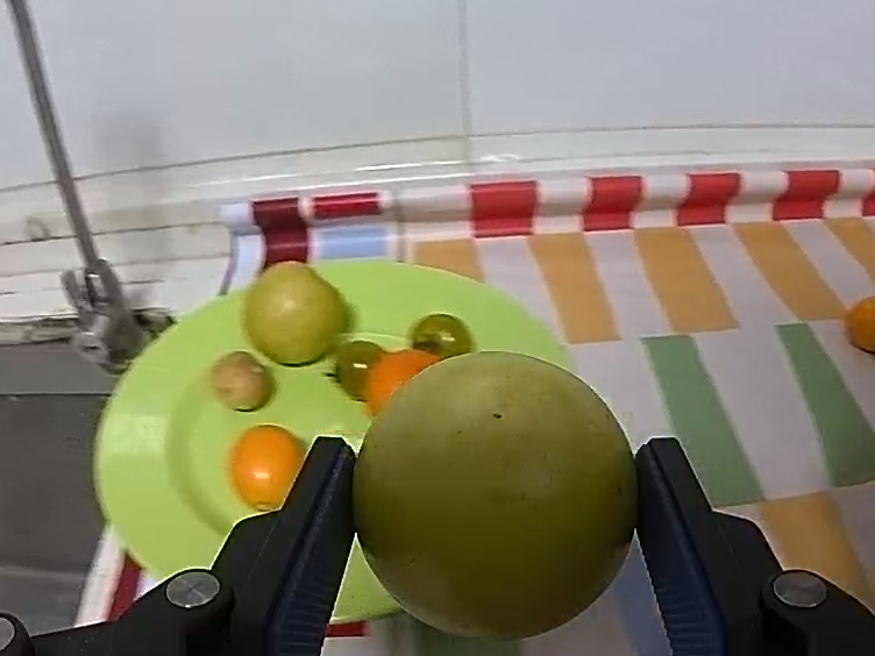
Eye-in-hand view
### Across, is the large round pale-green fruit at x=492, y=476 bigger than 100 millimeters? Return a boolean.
False

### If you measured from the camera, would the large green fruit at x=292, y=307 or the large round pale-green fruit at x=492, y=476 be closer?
The large round pale-green fruit

